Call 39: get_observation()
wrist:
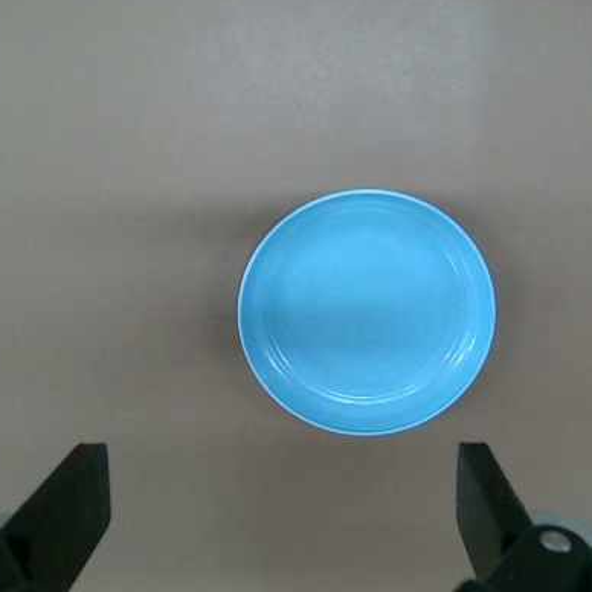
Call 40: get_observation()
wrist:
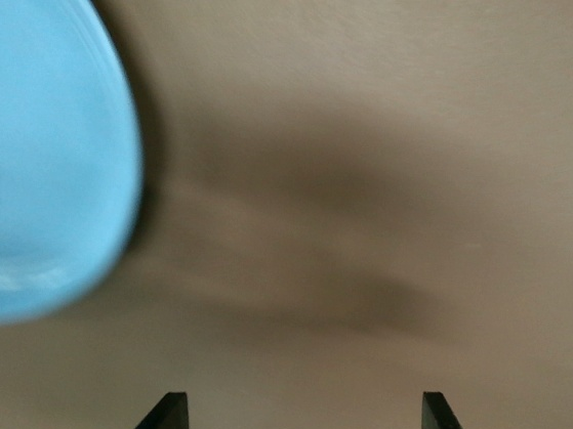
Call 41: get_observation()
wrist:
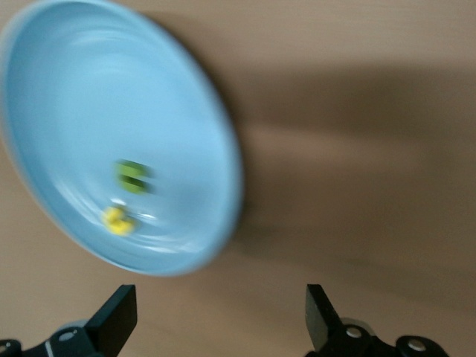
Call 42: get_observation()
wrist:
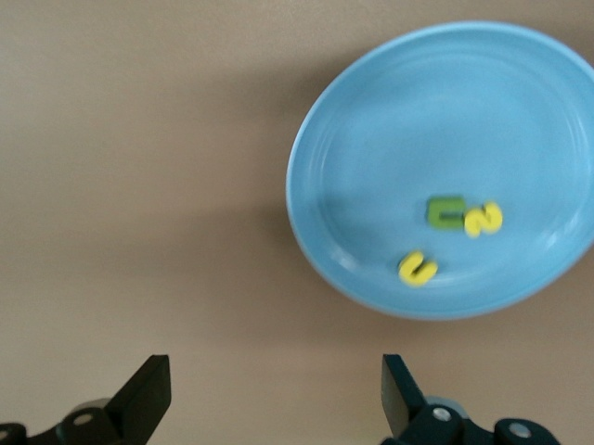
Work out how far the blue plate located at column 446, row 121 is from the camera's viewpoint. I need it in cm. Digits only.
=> 22.2
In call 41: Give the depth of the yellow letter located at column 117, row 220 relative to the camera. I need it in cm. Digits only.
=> 24.6
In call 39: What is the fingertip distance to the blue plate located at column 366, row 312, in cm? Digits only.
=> 31.3
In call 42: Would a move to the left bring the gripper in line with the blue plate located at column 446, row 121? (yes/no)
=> No
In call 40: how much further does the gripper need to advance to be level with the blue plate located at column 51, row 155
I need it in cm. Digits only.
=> 3.5
